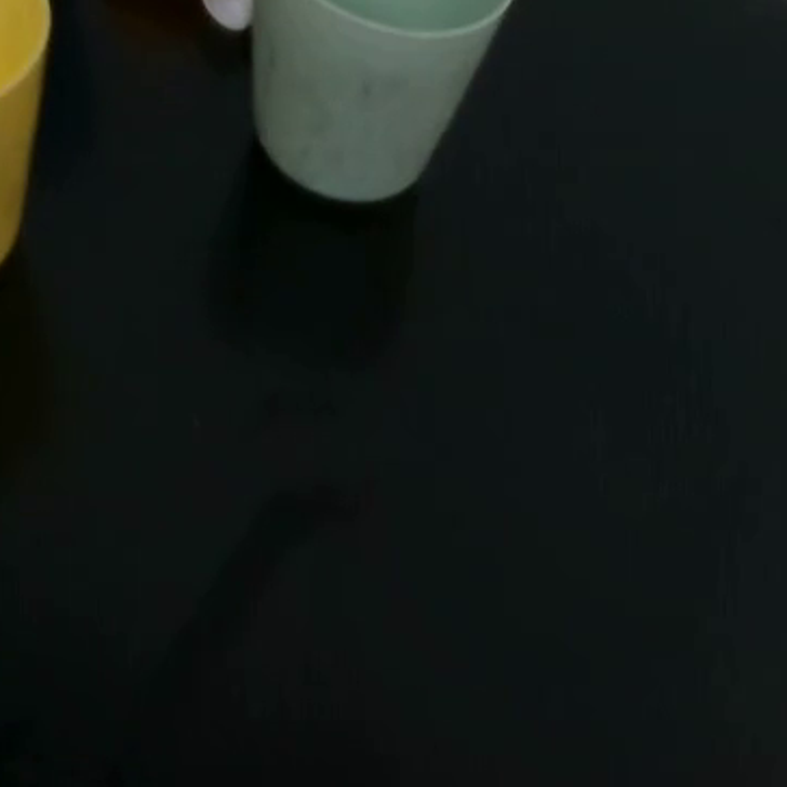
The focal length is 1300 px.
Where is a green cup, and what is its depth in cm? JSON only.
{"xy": [368, 46], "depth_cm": 38.3}
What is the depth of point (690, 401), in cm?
46.5
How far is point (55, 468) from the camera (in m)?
0.372
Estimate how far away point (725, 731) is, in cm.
40.3
